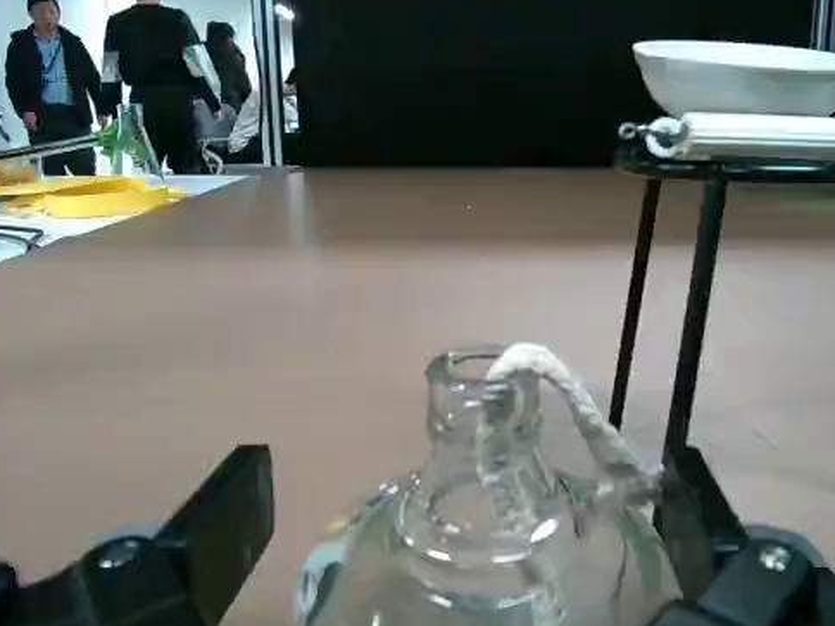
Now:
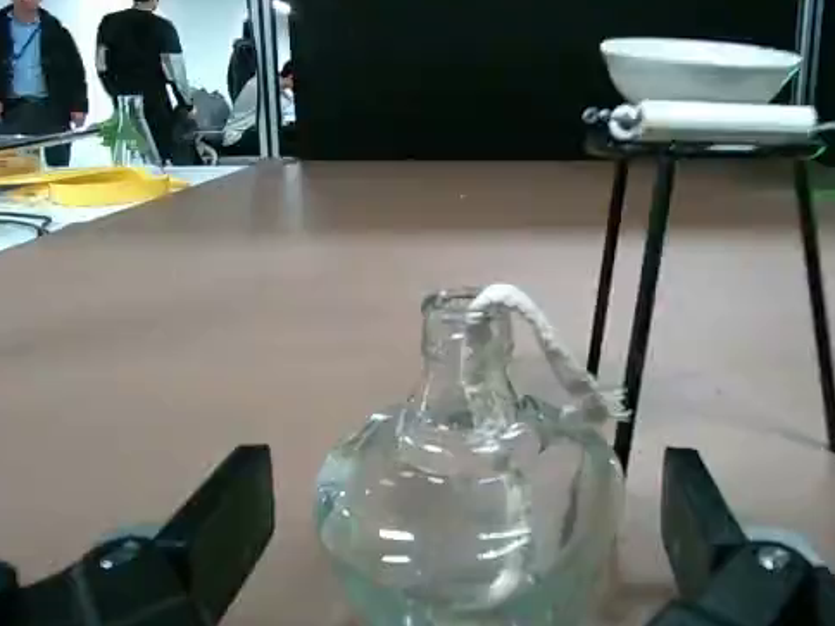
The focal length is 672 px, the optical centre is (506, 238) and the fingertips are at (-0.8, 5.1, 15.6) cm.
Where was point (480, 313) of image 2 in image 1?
[502, 384]
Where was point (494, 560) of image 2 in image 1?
out of view
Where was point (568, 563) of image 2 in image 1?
out of view
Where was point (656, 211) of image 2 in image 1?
[704, 245]
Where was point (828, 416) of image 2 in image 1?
out of view
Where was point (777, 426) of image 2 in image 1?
[834, 482]
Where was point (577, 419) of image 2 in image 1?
[616, 501]
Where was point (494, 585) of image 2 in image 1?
out of view
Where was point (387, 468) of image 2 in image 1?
[385, 571]
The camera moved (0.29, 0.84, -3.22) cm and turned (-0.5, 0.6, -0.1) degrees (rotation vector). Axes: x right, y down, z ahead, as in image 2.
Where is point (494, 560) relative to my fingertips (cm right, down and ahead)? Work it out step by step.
Match in image 1: out of view, so can't triangulate
Depth ≈ 15.2 cm
Right of the camera = (x − centre x) × depth / focal length = (494 − 506) × 15.2 / 672 = -0.3 cm
Down from the camera = (y − centre y) × depth / focal length = (560 − 238) × 15.2 / 672 = 7.3 cm
From the fingertips = (right, down, depth) − fingertips = (-0.3, 7.3, 15.2) − (-0.8, 5.1, 15.6) = (0.5, 2.2, -0.4) cm
Between the fingers? no
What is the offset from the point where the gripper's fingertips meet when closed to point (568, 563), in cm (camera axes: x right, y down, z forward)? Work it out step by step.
Match in image 1: out of view, so can't triangulate
Depth ≈ 16.0 cm
Right of the camera = (x − centre x) × depth / focal length = (568 − 506) × 16.0 / 672 = 1.5 cm
Down from the camera = (y − centre y) × depth / focal length = (563 − 238) × 16.0 / 672 = 7.7 cm
From the fingertips = (right, down, depth) − fingertips = (1.5, 7.7, 16.0) − (-0.8, 5.1, 15.6) = (2.3, 2.6, 0.4) cm
Between the fingers? no
